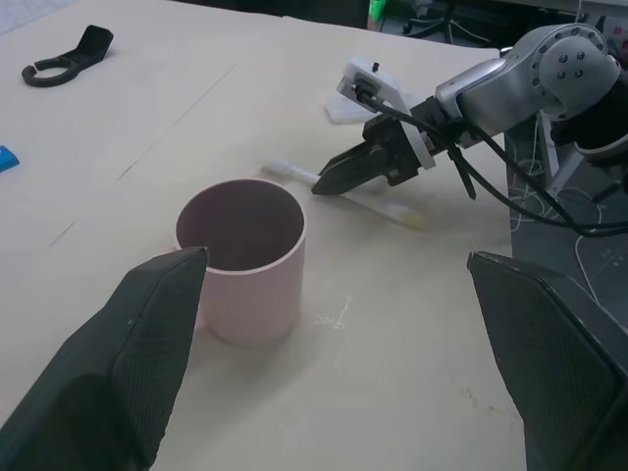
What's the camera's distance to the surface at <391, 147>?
About 13.7in.
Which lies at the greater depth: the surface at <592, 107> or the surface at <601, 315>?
Probably the surface at <592, 107>.
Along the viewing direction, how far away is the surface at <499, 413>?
The depth is 10.6in.
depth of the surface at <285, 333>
About 11.9in from the camera.
